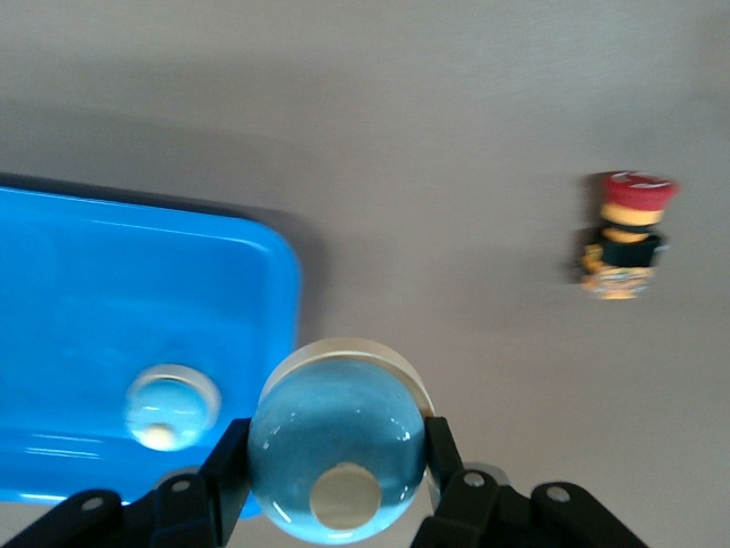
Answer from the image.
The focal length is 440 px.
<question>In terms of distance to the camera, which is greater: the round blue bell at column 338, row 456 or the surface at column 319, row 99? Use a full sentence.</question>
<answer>Comparing the surface at column 319, row 99 and the round blue bell at column 338, row 456, the more distant object is the surface at column 319, row 99.</answer>
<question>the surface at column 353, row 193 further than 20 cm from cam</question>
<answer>Yes</answer>
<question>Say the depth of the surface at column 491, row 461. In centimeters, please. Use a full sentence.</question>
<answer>The distance from the camera to the surface at column 491, row 461 comes out to 38.5 cm.</answer>
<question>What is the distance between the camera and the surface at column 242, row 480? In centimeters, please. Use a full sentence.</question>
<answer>In this image, the depth of the surface at column 242, row 480 is roughly 13.7 cm.</answer>
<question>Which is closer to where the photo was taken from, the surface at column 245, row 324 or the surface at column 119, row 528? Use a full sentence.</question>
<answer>Weighing the surface at column 245, row 324 against the surface at column 119, row 528 for camera distance, the nearer is the surface at column 119, row 528.</answer>
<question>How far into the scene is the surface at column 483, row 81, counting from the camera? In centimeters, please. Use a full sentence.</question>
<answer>The distance from the camera to the surface at column 483, row 81 comes out to 25.5 cm.</answer>
